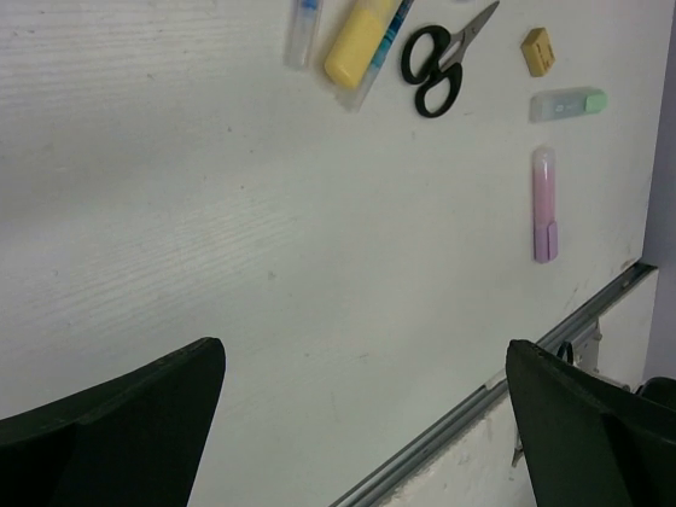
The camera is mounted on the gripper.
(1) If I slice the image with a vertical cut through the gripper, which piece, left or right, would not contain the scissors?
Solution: left
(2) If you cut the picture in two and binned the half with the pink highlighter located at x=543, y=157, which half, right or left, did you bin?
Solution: right
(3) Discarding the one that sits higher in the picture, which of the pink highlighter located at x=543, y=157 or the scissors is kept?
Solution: the pink highlighter
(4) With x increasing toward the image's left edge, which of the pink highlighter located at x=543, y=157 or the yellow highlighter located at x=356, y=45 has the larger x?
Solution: the yellow highlighter
